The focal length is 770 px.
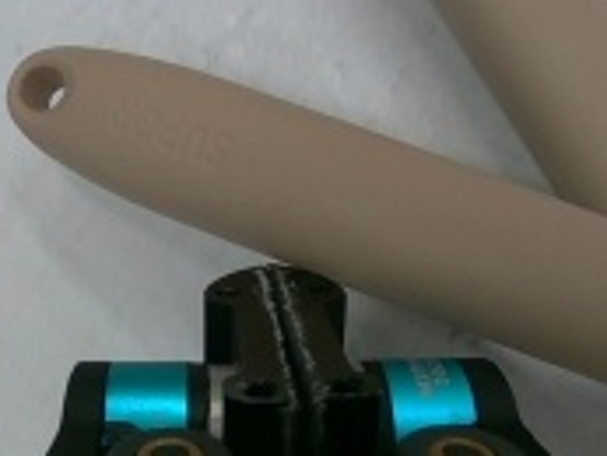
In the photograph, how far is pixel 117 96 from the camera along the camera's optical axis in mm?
111

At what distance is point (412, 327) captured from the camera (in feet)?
0.35

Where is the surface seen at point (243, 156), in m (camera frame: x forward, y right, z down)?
(0.111, -0.009, -0.010)

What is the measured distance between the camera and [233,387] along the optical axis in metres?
0.07

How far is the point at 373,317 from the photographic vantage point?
0.10 metres

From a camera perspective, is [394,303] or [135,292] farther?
[135,292]

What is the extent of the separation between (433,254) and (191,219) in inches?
1.30

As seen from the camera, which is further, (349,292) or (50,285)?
(50,285)

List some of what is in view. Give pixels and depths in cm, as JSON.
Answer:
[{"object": "beige utensil", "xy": [426, 215], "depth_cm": 10.3}]

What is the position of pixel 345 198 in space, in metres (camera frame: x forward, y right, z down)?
(0.107, 0.005, -0.004)

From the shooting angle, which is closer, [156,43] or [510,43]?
[510,43]

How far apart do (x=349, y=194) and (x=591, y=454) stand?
46 millimetres

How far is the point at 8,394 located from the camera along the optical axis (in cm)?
14.3

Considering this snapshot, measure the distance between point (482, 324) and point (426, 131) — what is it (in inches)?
1.50

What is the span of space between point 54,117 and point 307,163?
37mm

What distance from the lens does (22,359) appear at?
144mm

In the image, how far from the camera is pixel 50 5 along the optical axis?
0.17m

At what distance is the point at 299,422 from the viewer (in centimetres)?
7.6
